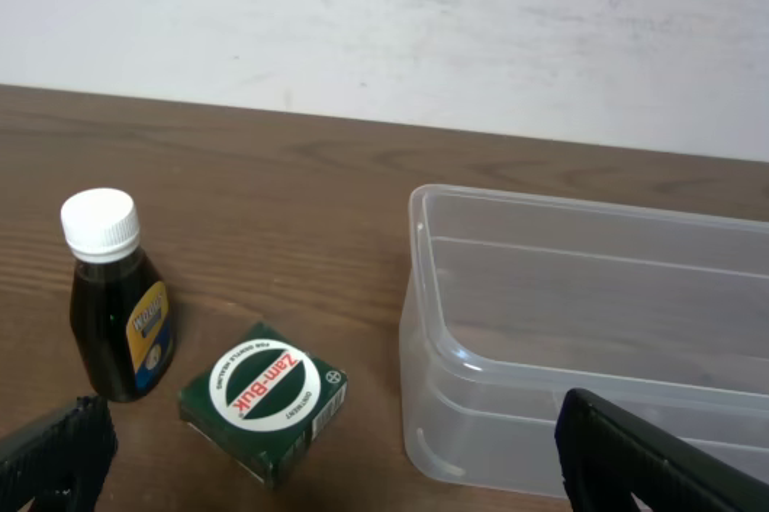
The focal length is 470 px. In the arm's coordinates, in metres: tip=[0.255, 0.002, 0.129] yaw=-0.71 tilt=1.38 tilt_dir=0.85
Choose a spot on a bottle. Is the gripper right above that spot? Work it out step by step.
Bottle: pixel (116, 303)
Where the gripper would land: below the picture
Offset right in the picture: about -0.087 m
Offset up in the picture: about 0.100 m
Picture right, in the arm's axes = (cos(yaw), sin(yaw)) = (cos(-0.71), sin(-0.71)) = (0.758, -0.652)
Picture up, in the arm's axes = (-sin(yaw), cos(yaw)) = (0.652, 0.758)
Move = offset right * picture right + offset up * picture up = -0.087 * (0.758, -0.652) + 0.100 * (0.652, 0.758) = (-0.001, 0.133) m
Target = tip + move = (0.255, 0.002) + (-0.001, 0.133) = (0.254, 0.135) m
Distance to move = sqrt((-0.001)^2 + 0.133^2) = 0.133 m
Lined up (within 0.02 m)? 0.133 >= 0.02, so no
